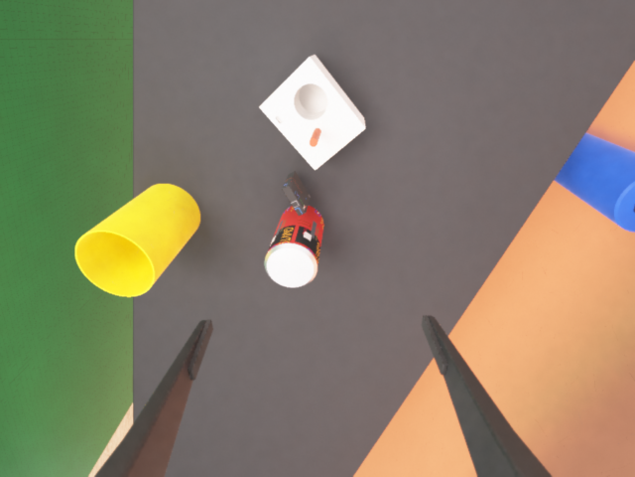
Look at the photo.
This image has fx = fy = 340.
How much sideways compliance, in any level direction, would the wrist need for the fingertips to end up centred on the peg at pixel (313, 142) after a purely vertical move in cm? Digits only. 3.0
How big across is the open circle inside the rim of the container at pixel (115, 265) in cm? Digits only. 9.2
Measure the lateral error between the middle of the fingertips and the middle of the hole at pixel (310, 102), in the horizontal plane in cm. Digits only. 4.1
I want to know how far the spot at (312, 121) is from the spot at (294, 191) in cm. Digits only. 9.4
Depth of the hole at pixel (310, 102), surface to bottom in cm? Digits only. 4.6
